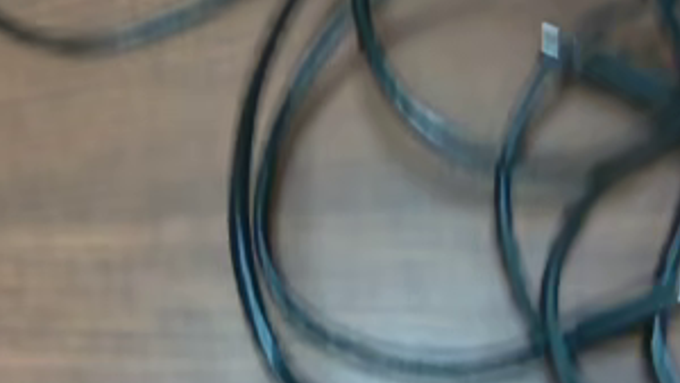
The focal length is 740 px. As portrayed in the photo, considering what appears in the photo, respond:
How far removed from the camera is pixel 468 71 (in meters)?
0.224

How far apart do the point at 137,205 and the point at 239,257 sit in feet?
0.125

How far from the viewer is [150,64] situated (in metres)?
0.236

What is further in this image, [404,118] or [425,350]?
[404,118]

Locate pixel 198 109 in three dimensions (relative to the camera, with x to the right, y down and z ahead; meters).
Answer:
(-0.045, -0.026, 0.226)

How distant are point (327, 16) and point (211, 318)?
104 millimetres

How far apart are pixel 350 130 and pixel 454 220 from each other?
0.134 feet

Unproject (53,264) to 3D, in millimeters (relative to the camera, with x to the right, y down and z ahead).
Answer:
(-84, 21, 207)

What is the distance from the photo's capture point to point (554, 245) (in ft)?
0.643

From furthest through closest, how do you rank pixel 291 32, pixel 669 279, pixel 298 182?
1. pixel 291 32
2. pixel 298 182
3. pixel 669 279

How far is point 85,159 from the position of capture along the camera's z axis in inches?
8.74

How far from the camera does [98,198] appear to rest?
0.216 metres

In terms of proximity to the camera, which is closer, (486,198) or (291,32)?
(486,198)

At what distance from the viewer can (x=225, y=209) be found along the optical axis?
21.0cm

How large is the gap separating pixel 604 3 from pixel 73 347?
0.604 feet

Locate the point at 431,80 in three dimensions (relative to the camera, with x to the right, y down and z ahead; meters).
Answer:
(0.026, -0.033, 0.223)

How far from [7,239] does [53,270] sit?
0.065 ft

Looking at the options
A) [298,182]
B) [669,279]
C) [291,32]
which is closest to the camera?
[669,279]

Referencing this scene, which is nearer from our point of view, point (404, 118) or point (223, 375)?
point (223, 375)

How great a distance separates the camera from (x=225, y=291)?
0.199m

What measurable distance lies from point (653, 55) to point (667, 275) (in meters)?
0.067

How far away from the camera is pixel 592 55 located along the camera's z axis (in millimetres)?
220

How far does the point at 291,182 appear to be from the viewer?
0.213 m
